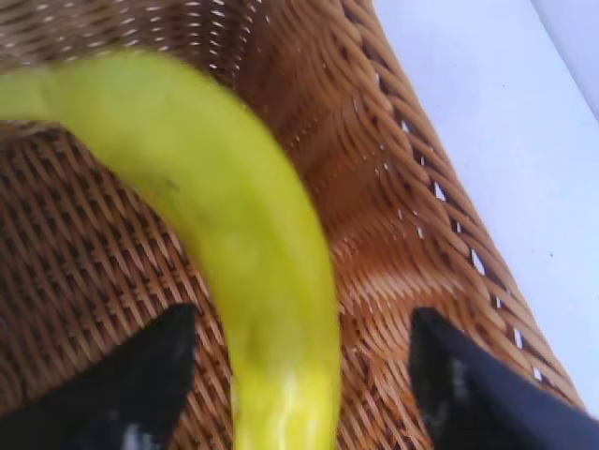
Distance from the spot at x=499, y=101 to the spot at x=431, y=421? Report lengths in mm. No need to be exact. 193 millimetres
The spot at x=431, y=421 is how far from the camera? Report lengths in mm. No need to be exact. 105 millimetres
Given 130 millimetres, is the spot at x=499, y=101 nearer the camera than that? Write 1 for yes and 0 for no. 0
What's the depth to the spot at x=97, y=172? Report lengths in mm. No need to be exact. 187 millimetres
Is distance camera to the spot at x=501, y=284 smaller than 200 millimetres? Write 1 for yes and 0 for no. 1
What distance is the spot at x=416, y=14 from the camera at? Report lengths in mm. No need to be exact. 242 millimetres
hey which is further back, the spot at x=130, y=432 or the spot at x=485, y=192 The spot at x=485, y=192
